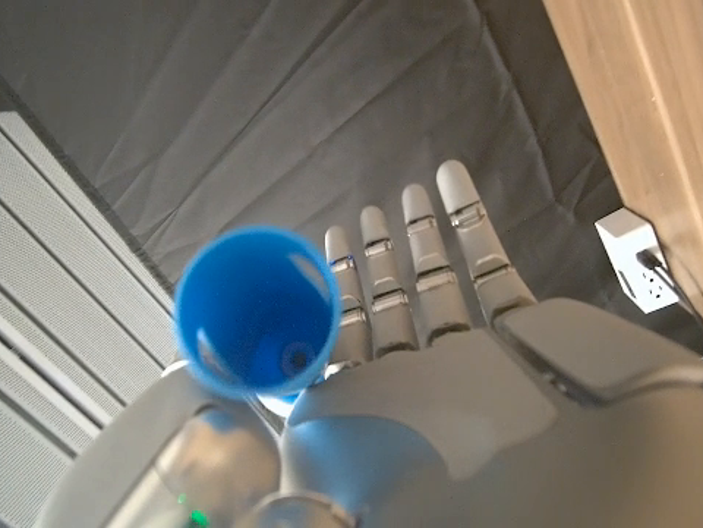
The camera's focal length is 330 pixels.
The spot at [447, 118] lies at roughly 20.1 in from the camera.
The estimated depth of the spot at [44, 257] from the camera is 46.9 in.
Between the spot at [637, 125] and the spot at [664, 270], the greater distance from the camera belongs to the spot at [664, 270].
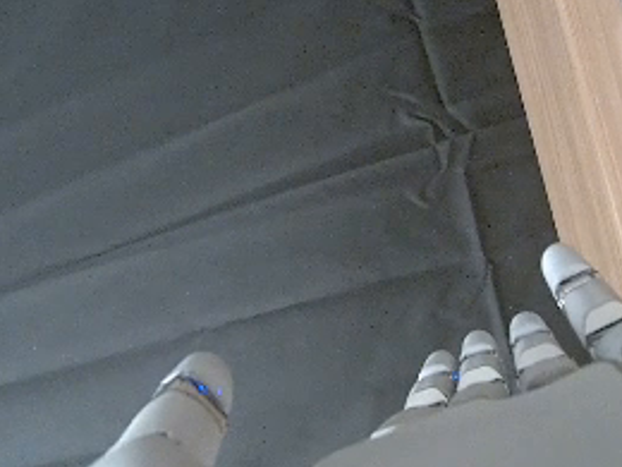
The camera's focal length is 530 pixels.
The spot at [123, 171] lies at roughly 23.6 in from the camera.
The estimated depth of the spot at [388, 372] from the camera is 19.0 in.
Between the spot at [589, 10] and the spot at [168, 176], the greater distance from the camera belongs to the spot at [168, 176].
